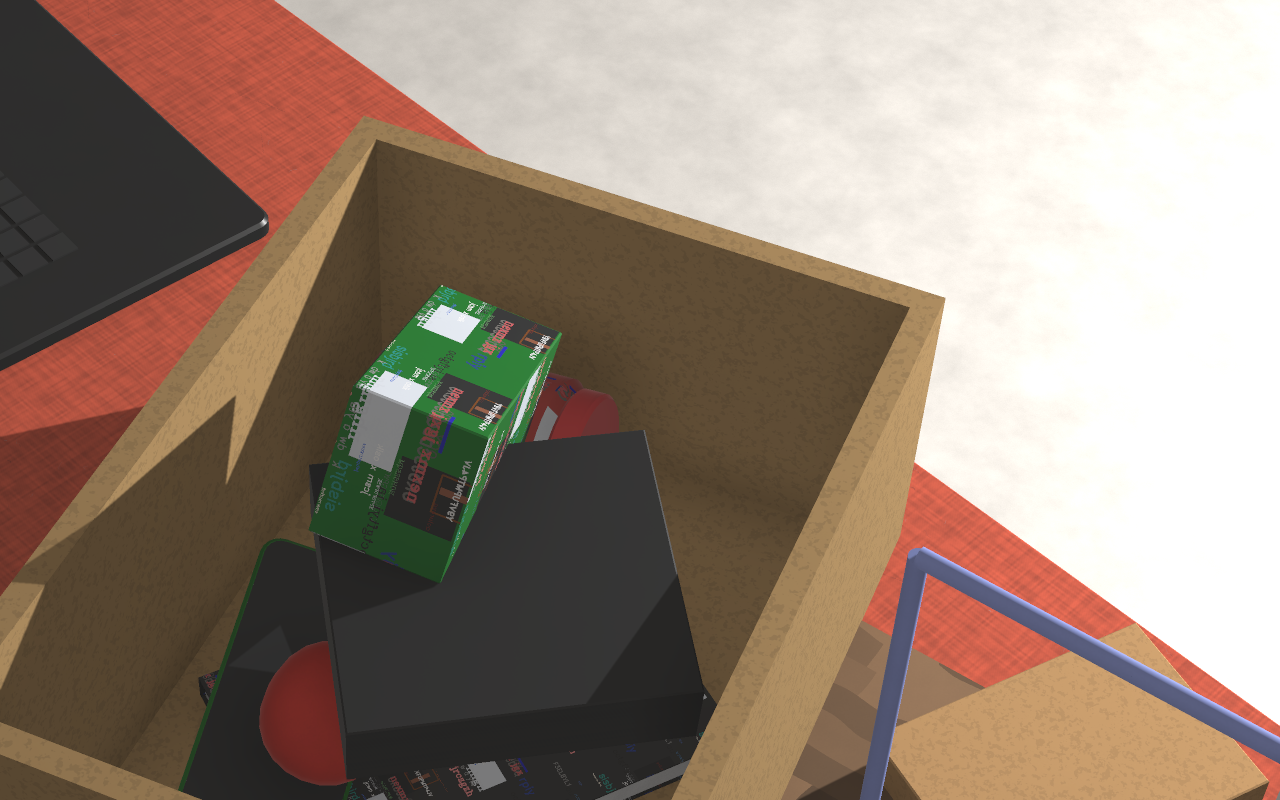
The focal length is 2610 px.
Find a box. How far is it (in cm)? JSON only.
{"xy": [518, 621], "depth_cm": 110.6}
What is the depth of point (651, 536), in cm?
113.7
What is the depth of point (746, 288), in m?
1.239
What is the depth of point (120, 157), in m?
1.484
